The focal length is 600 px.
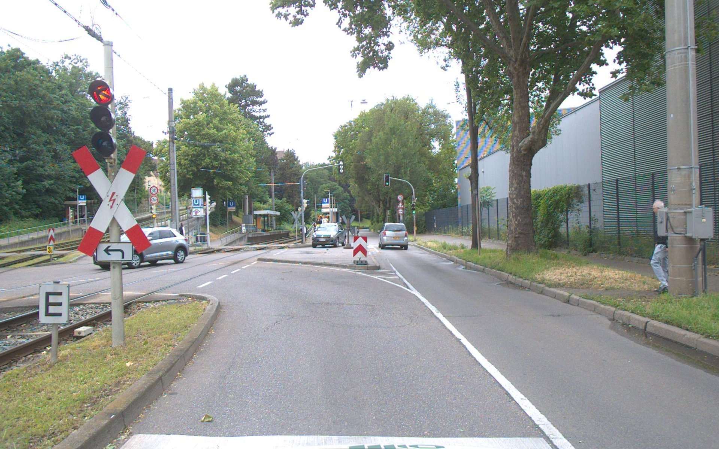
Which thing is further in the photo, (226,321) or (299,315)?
(299,315)

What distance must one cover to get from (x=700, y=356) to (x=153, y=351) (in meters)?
6.84

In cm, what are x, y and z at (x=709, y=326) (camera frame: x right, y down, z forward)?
(453, 133, 797)

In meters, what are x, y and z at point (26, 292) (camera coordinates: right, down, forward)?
(-8.86, 1.78, 15.79)

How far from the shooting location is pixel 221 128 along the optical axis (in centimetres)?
5925

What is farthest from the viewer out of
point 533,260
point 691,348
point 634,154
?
point 634,154

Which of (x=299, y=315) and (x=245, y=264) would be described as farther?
(x=245, y=264)

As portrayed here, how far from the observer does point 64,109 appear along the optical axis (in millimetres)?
70697

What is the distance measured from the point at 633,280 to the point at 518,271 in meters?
3.87

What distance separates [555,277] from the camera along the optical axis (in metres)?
15.0

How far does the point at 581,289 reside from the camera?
13263 millimetres

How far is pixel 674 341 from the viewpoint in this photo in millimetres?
8527

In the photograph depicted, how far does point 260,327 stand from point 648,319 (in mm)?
5994

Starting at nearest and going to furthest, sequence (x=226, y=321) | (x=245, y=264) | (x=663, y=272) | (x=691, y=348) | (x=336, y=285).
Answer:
1. (x=691, y=348)
2. (x=226, y=321)
3. (x=663, y=272)
4. (x=336, y=285)
5. (x=245, y=264)

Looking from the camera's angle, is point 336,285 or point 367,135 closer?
point 336,285

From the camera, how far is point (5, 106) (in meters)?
59.8

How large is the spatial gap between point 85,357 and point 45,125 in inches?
2661

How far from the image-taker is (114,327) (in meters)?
9.15

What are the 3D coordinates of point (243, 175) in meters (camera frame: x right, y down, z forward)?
(-11.97, -4.30, 59.67)

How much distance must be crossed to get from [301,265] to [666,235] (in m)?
14.6

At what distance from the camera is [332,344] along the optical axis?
7731 mm

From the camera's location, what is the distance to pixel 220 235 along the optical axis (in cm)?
6055

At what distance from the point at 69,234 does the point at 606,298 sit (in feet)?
197
